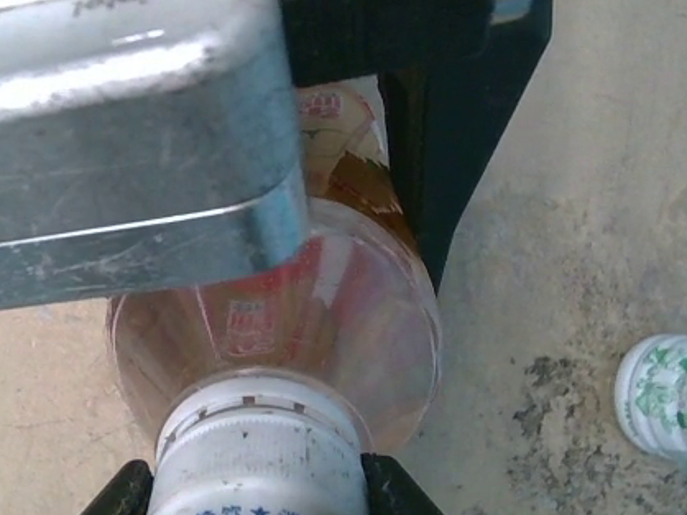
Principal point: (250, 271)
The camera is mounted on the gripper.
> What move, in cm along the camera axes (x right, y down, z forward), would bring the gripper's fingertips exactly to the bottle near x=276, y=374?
(0.2, -1.8, -0.4)
